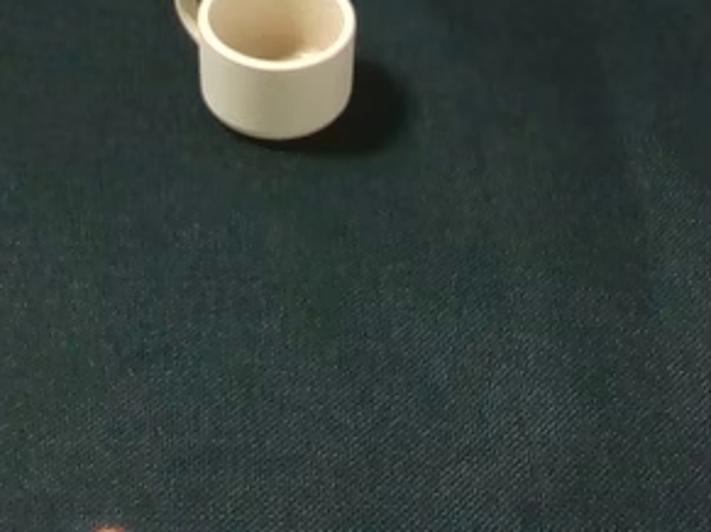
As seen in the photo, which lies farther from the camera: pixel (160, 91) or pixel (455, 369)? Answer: pixel (160, 91)
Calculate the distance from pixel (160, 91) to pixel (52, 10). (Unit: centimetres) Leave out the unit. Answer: 6.2
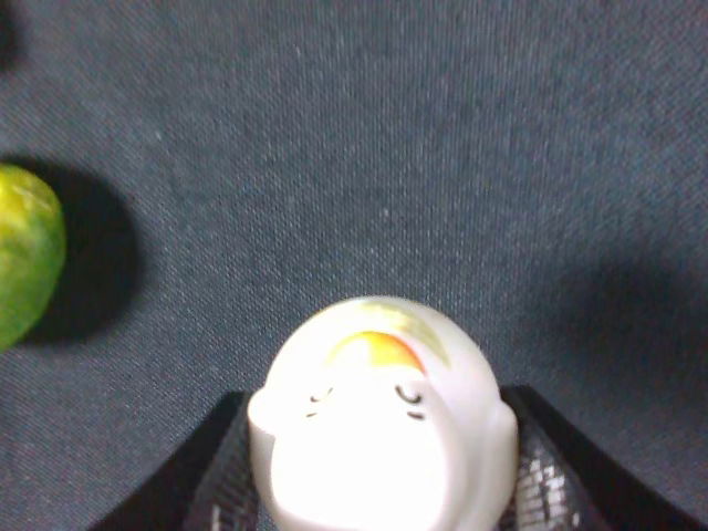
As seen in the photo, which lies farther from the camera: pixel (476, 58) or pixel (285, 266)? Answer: pixel (285, 266)
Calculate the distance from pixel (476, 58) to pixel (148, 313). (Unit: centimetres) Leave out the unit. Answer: 14.4
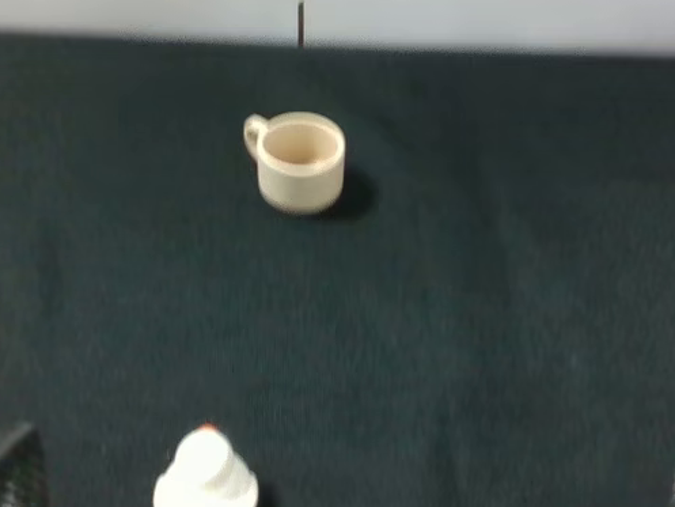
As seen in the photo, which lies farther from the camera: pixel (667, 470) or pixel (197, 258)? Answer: pixel (197, 258)
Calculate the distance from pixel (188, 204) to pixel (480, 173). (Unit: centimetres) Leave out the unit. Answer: 19.5
